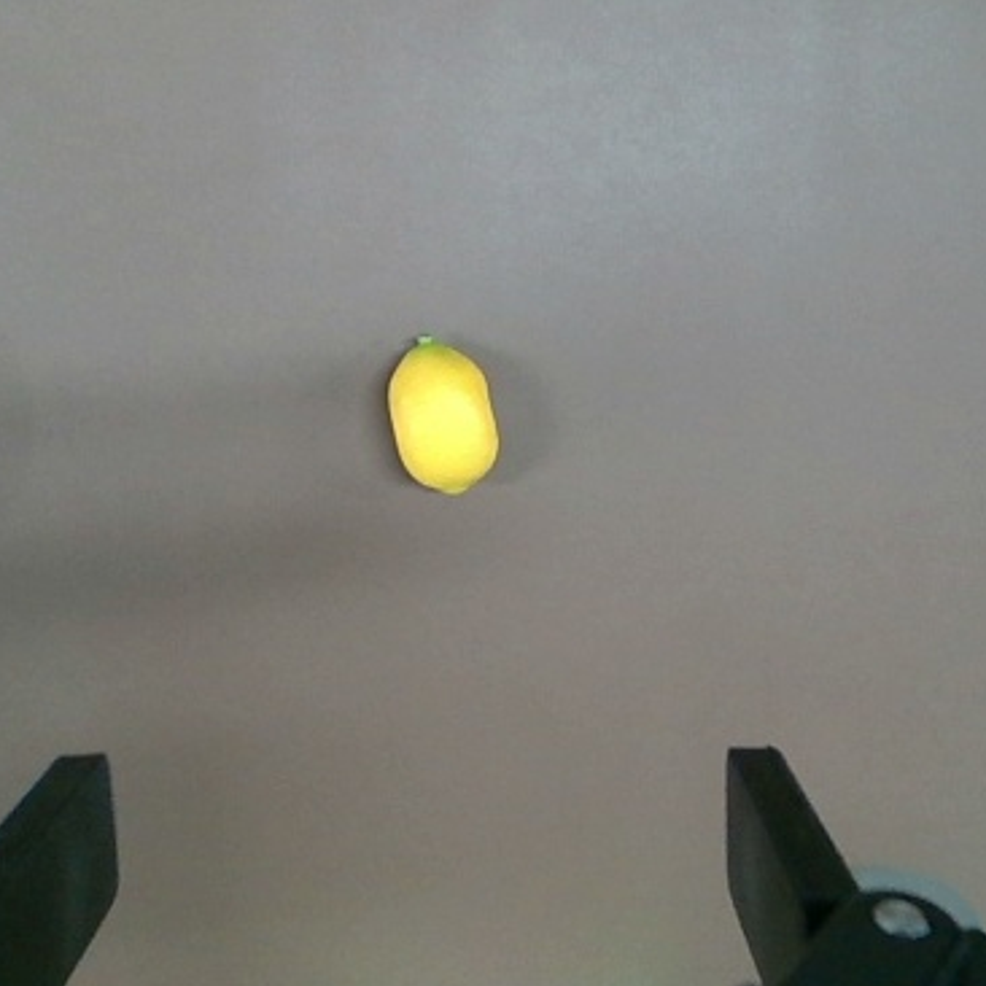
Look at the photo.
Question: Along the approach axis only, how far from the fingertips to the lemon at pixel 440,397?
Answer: about 0.426 m

